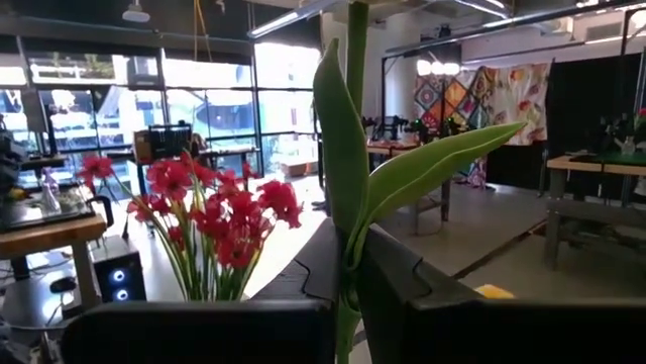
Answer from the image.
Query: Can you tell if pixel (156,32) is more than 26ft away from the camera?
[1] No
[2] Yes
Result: [1] No
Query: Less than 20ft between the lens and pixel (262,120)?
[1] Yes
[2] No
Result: [1] Yes
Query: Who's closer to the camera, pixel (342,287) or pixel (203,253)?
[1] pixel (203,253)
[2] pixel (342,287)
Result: [2] pixel (342,287)
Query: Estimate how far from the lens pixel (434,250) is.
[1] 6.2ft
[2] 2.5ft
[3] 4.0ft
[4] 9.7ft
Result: [4] 9.7ft
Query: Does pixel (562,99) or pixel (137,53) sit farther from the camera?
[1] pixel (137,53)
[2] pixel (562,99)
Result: [1] pixel (137,53)
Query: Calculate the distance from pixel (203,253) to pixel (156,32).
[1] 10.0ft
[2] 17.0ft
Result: [2] 17.0ft
